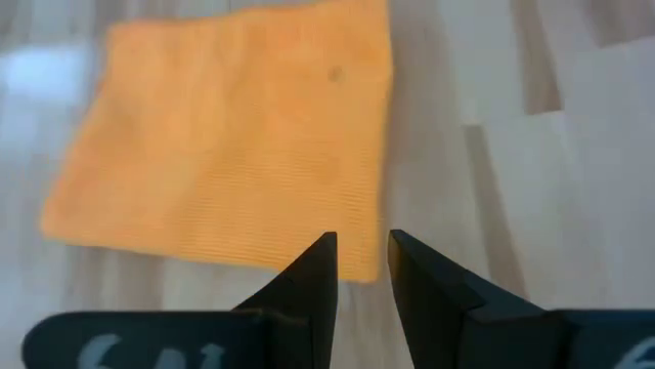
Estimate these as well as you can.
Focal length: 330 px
The depth at pixel (467, 281) is 69 mm.
The depth at pixel (271, 32) is 196 mm.
Looking at pixel (599, 42) and pixel (77, 248), the camera sits closer to pixel (599, 42).
Along the camera's viewing axis, pixel (504, 207) is 151 mm out.
Relative to the camera, pixel (268, 259) sits at a depth of 170 mm.
The distance from pixel (467, 281) to pixel (268, 259) is 118 mm.
Seen from the camera, pixel (550, 94) lies at a depth of 156 mm.
